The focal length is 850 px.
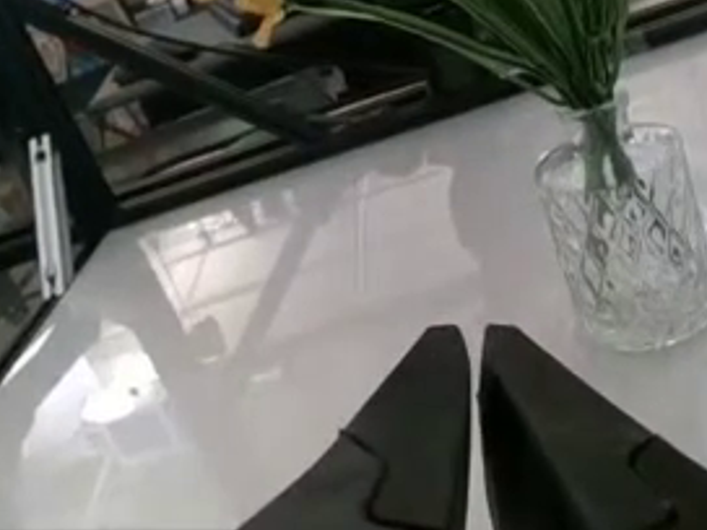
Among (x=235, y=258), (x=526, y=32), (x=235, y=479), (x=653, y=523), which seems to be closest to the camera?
(x=653, y=523)

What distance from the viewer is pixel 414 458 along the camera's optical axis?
0.228 ft

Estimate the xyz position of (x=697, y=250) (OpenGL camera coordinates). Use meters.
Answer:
(0.148, 0.006, -0.353)

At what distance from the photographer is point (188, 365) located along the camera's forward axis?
51.7 centimetres

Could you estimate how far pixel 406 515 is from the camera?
0.061 m

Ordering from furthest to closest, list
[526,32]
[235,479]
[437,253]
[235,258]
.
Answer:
1. [235,258]
2. [437,253]
3. [235,479]
4. [526,32]

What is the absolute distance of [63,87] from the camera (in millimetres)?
747

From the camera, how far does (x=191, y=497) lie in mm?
400

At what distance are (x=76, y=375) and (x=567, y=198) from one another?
1.168 feet

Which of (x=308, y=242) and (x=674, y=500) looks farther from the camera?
(x=308, y=242)

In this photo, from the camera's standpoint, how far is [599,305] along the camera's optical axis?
1.193 feet

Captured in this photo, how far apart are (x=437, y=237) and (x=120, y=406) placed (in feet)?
0.720

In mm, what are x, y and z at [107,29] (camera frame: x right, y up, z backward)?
(-208, 201, -713)

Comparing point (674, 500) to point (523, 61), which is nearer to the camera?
point (674, 500)

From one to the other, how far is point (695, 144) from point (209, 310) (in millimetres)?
340

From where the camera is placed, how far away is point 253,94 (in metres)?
0.741

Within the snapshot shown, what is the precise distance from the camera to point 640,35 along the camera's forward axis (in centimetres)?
70.4

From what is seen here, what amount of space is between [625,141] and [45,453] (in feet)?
1.174

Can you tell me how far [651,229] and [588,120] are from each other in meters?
0.053

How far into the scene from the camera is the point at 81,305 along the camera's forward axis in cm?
66.6

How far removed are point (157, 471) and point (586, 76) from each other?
0.281 meters

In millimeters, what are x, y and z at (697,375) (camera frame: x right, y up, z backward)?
(144, -46, -346)

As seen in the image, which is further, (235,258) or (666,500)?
(235,258)
